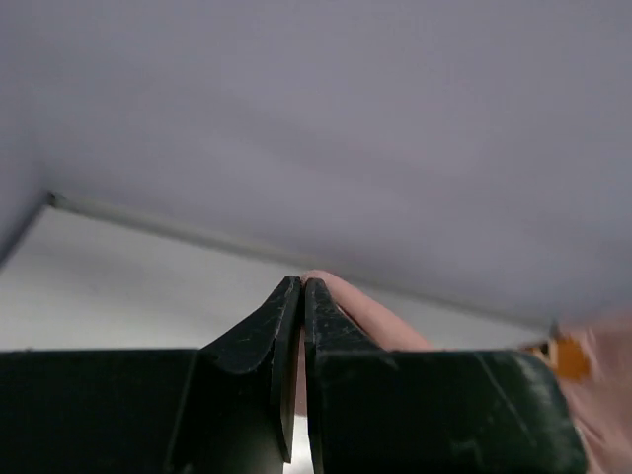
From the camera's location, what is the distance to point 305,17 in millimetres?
430

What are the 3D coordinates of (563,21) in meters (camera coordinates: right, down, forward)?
(0.272, -0.246, 0.426)

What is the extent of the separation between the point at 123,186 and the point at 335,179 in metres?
0.355

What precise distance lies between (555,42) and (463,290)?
55.4cm

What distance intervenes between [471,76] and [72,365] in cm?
54.1

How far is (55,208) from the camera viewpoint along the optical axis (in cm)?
63.7

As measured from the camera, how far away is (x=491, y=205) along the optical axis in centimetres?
66.2

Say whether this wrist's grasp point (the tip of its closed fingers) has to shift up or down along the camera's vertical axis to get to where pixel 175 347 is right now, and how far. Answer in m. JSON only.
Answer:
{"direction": "down", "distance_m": 0.139}

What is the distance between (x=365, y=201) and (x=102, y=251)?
44.2cm

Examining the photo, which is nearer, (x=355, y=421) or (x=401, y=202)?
(x=355, y=421)

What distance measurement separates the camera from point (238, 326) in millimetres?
95

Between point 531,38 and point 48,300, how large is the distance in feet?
2.359

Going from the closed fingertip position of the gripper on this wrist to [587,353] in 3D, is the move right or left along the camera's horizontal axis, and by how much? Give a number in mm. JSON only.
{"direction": "right", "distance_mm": 281}

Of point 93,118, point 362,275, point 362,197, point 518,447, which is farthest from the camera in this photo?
point 362,275

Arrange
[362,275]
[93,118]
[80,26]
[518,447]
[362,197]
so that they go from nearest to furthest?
[518,447] → [80,26] → [93,118] → [362,197] → [362,275]

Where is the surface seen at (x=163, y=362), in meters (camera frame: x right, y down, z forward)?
(-0.014, 0.010, 0.033)

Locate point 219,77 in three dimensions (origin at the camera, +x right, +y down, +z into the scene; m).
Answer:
(-0.126, -0.210, 0.490)

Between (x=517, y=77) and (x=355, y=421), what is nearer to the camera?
(x=355, y=421)

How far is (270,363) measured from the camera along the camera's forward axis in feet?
0.236

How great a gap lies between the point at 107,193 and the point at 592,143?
772 millimetres

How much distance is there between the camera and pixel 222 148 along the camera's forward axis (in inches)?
22.86

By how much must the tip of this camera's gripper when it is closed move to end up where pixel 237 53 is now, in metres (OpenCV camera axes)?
(-0.093, -0.245, 0.315)

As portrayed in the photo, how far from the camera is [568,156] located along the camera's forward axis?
57.4 cm

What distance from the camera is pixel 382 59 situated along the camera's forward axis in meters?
0.467

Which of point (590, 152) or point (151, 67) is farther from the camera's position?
point (590, 152)

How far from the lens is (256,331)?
0.296ft

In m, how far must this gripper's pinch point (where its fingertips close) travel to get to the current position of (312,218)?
0.555
